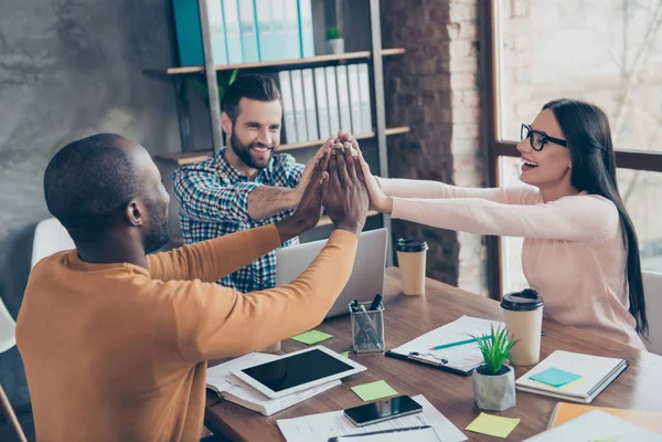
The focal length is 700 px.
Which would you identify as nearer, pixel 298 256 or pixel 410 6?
pixel 298 256

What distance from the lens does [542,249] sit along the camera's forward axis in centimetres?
208

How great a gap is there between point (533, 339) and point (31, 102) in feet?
8.36

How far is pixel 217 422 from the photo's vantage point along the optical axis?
1.49 meters

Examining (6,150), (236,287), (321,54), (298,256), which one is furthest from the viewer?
(321,54)

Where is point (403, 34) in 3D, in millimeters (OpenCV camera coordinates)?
(388, -998, 3770)

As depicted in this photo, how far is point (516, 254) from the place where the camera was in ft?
12.2

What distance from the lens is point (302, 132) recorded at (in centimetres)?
349

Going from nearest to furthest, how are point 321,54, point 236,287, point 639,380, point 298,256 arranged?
point 639,380, point 298,256, point 236,287, point 321,54

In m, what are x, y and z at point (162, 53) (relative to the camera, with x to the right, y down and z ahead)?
(-0.82, -0.81, 3.41)

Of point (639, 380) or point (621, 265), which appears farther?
point (621, 265)

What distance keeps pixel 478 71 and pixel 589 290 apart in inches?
74.9

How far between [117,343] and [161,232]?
0.86ft

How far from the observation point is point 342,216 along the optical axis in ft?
5.44

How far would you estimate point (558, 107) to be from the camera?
208 centimetres

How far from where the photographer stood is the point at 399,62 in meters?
3.84

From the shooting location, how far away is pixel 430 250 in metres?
3.87

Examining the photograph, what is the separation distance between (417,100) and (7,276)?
2.22 m

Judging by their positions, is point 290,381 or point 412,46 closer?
point 290,381

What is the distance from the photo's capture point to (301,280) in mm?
1427

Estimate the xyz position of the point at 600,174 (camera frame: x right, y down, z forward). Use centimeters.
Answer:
(78, -14, 203)

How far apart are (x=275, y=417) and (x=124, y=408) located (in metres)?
0.32

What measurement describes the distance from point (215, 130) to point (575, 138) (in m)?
1.70
